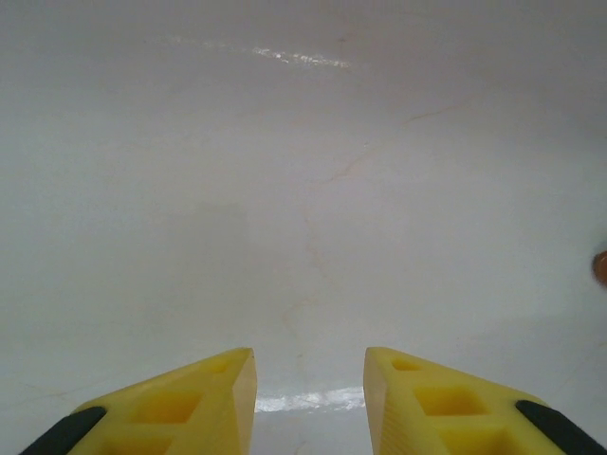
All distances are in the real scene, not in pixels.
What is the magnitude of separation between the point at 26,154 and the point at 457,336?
190mm

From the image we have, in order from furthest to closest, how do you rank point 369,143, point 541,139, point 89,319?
point 541,139
point 369,143
point 89,319

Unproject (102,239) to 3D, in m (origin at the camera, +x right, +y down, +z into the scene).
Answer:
(-0.074, 0.005, 0.136)

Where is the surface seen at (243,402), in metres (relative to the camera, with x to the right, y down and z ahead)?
(-0.013, 0.038, 0.080)

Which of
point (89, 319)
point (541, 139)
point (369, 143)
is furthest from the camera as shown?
point (541, 139)

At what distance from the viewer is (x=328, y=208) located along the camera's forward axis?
157 mm

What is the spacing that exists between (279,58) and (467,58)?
0.090 meters

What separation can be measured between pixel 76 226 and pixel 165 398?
3.57 inches

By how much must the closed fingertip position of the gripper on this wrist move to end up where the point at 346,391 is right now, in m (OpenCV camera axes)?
(0.017, 0.035, 0.064)

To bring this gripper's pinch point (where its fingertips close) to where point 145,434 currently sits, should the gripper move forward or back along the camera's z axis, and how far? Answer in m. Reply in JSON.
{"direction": "back", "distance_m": 0.035}

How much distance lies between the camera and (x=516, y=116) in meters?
0.181

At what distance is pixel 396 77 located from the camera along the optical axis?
16.6cm

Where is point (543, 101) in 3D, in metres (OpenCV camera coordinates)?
(0.120, -0.063, 0.185)

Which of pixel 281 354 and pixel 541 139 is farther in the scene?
pixel 541 139

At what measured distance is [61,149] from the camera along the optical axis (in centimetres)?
13.3

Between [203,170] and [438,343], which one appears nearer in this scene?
[203,170]

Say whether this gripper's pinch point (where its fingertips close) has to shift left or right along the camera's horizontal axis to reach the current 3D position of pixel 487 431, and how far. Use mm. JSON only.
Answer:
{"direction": "right", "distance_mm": 27}

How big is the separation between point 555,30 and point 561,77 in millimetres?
24

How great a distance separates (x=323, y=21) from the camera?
158 mm

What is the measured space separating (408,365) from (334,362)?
0.083 meters

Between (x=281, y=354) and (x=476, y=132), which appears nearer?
(x=281, y=354)

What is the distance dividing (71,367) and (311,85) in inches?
5.58

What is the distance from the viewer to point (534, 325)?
182 mm

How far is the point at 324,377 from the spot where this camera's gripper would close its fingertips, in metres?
0.069

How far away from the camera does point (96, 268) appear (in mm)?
136

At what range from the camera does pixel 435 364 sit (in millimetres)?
79

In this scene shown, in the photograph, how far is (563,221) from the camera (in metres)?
0.187
